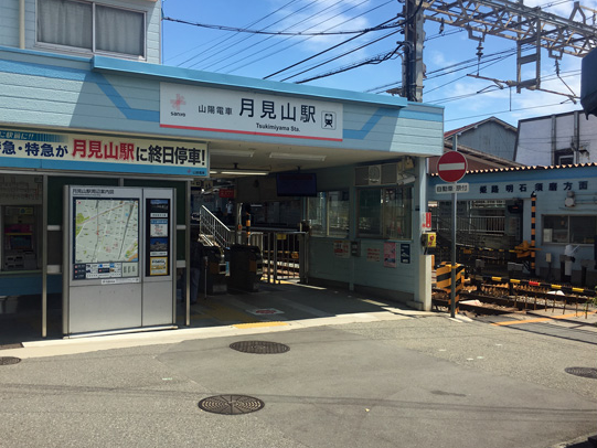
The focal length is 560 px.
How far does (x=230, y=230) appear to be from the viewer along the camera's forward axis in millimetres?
18602

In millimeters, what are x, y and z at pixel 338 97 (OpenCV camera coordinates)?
(745, -2376, 10545)

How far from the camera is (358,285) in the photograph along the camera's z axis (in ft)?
46.5

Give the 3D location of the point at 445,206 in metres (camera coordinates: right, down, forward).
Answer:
(6.88, -0.81, 26.53)

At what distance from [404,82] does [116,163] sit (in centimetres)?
1050

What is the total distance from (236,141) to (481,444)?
642 cm

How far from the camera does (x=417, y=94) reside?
16.3 metres

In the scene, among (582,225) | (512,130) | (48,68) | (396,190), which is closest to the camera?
(48,68)

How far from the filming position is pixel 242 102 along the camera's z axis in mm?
9593

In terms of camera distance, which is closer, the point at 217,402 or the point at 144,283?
the point at 217,402

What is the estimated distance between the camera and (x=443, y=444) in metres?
5.11

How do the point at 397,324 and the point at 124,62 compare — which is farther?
the point at 397,324

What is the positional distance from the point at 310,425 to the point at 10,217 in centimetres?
829

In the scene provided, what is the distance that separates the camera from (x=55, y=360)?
744 cm

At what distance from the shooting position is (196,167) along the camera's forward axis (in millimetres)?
9552

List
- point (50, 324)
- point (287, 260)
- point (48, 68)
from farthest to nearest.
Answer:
point (287, 260) → point (50, 324) → point (48, 68)

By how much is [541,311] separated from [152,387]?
10012 millimetres

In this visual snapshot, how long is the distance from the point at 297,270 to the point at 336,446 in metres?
13.1

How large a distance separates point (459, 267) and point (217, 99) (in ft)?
25.6

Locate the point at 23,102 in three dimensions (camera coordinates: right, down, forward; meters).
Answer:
(-3.91, -1.74, 7.86)

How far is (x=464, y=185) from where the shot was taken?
37.7ft

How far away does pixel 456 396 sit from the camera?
21.2ft
